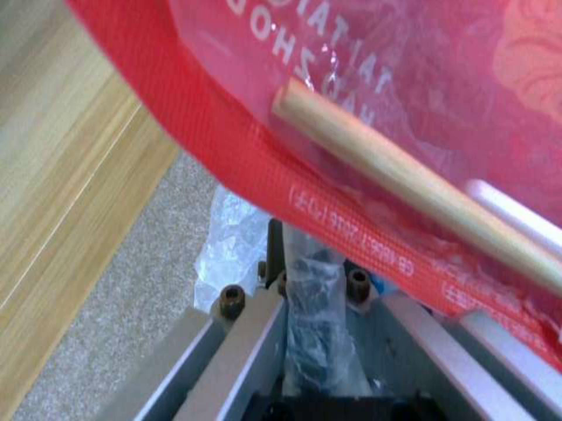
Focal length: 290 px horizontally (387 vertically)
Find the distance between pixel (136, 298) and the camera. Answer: 35.0cm
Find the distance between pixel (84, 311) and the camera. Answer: 35.3cm
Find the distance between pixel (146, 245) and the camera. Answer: 37.0cm
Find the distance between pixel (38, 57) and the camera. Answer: 37.6cm
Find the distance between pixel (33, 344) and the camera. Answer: 31.5cm
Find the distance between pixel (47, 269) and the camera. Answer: 30.5cm
